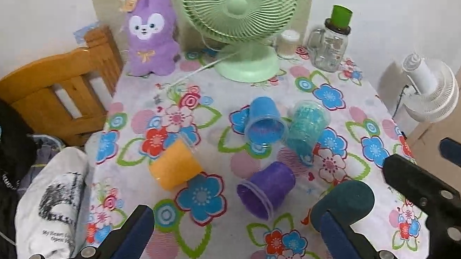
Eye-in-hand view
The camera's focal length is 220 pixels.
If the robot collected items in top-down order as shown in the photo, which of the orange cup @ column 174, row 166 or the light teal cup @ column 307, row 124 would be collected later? The orange cup
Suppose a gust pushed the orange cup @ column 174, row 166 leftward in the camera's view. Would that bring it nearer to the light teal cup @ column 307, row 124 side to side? No
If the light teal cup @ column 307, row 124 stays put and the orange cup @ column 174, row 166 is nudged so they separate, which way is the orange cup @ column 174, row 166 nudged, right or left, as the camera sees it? Left
